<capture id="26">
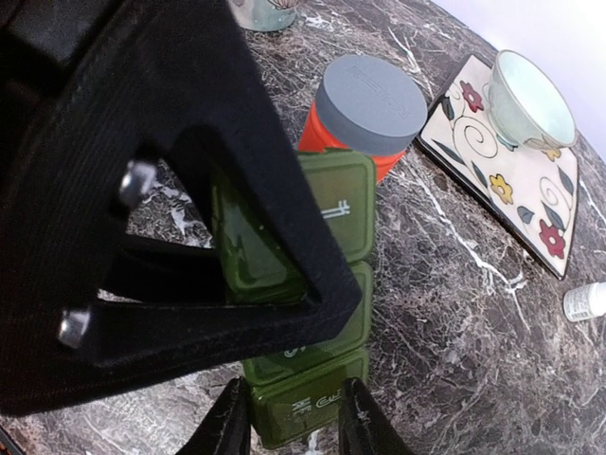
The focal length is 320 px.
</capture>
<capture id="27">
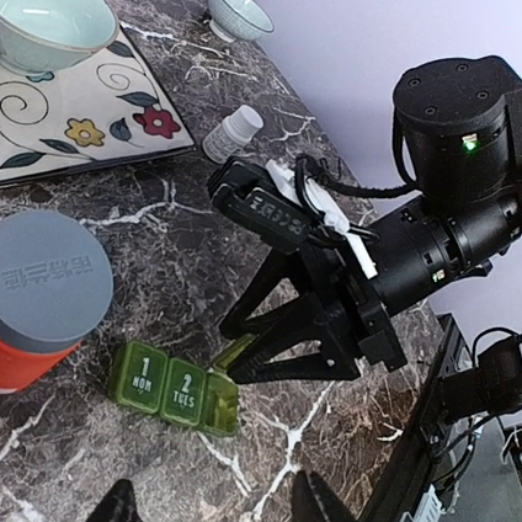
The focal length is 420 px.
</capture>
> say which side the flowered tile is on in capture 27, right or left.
left
